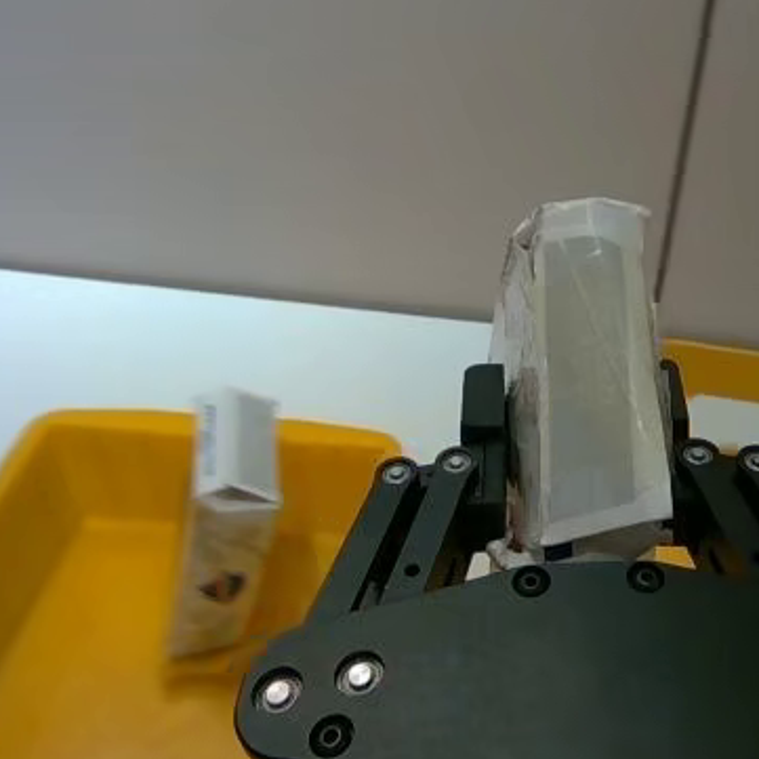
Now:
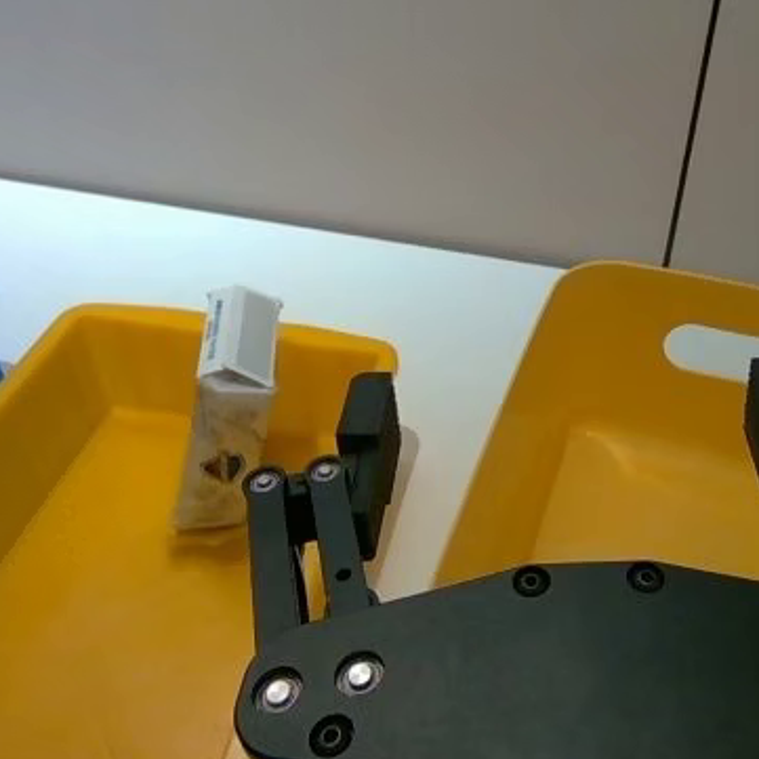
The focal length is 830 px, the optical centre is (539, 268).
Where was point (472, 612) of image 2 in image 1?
on the gripper
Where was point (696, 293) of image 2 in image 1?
[700, 361]
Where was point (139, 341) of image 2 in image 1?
[117, 448]
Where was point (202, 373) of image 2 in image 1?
[201, 492]
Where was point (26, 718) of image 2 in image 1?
out of view
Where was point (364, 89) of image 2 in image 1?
[341, 158]
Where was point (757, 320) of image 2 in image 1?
out of view
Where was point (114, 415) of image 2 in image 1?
[88, 526]
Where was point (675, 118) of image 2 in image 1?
[665, 177]
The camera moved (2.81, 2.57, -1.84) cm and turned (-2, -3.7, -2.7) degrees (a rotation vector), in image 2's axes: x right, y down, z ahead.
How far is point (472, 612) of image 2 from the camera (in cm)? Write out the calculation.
Same point in image 1: it moves with the camera, so can't triangulate
Estimated depth ≈ 11.7 cm
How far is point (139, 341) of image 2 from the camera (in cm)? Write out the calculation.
Same point in image 1: (117, 448)
Lens distortion: small
With the camera's turn undone = (117, 448) rotated by (2, 3.7, 2.7) degrees = (178, 395)
Parallax in y = 395 - 341 = 54 px
Pixels from centre = 395 - 268 = 127 px
Depth = (focal length * move down - pixels from centre * move ahead) / parallax = (830 * 2.57 - 127 * (-1.84)) / 54 = (2133.1 - (-233.68)) / 54 = 2366.78 / 54 = 43.8 cm
